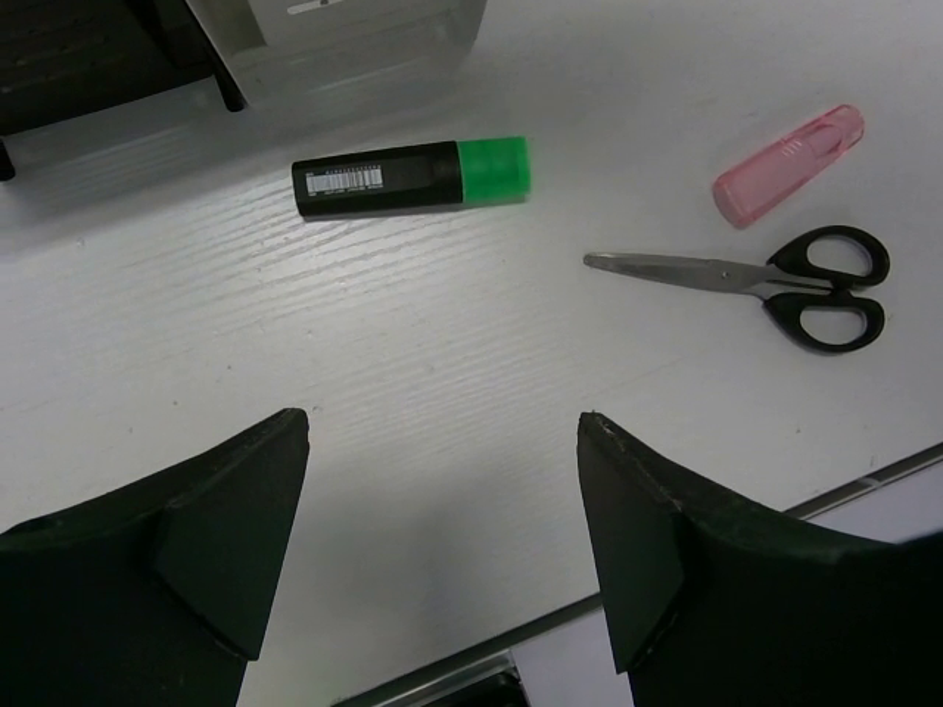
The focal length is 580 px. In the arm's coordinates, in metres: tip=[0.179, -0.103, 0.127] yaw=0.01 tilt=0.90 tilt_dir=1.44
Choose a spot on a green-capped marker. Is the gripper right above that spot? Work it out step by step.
Green-capped marker: pixel (414, 178)
Going straight down, the gripper lands at: (408, 395)
Error right in the image ~ 0.002 m
Error up in the image ~ 0.095 m
Image right, in the arm's axes = (cos(yaw), sin(yaw)) = (cos(0.01), sin(0.01)) = (1.000, 0.010)
Image up, in the arm's axes = (-sin(yaw), cos(yaw)) = (-0.010, 1.000)
Move = error right * image right + error up * image up = 0.002 * (1.000, 0.010) + 0.095 * (-0.010, 1.000) = (0.001, 0.095) m
New position = tip + move = (0.179, -0.103) + (0.001, 0.095) = (0.180, -0.008) m
Distance to move = sqrt(0.001**2 + 0.095**2) = 0.095 m
Lined up (within 0.02 m)? 0.095 >= 0.02, so no
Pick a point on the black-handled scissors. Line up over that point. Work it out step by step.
Black-handled scissors: pixel (766, 280)
Going straight down, the gripper lands at: (408, 395)
Error right in the image ~ 0.179 m
Error up in the image ~ 0.055 m
Image right, in the arm's axes = (cos(yaw), sin(yaw)) = (cos(0.01), sin(0.01)) = (1.000, 0.010)
Image up, in the arm's axes = (-sin(yaw), cos(yaw)) = (-0.010, 1.000)
Move = error right * image right + error up * image up = 0.179 * (1.000, 0.010) + 0.055 * (-0.010, 1.000) = (0.178, 0.057) m
New position = tip + move = (0.179, -0.103) + (0.178, 0.057) = (0.357, -0.046) m
Distance to move = sqrt(0.178**2 + 0.057**2) = 0.187 m
Already lined up (within 0.02 m)? 0.187 >= 0.02, so no
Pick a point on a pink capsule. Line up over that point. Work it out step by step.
Pink capsule: pixel (789, 164)
Going straight down, the gripper lands at: (408, 395)
Error right in the image ~ 0.184 m
Error up in the image ~ 0.111 m
Image right, in the arm's axes = (cos(yaw), sin(yaw)) = (cos(0.01), sin(0.01)) = (1.000, 0.010)
Image up, in the arm's axes = (-sin(yaw), cos(yaw)) = (-0.010, 1.000)
Move = error right * image right + error up * image up = 0.184 * (1.000, 0.010) + 0.111 * (-0.010, 1.000) = (0.183, 0.113) m
New position = tip + move = (0.179, -0.103) + (0.183, 0.113) = (0.362, 0.010) m
Distance to move = sqrt(0.183**2 + 0.113**2) = 0.215 m
Already lined up (within 0.02 m)? 0.215 >= 0.02, so no
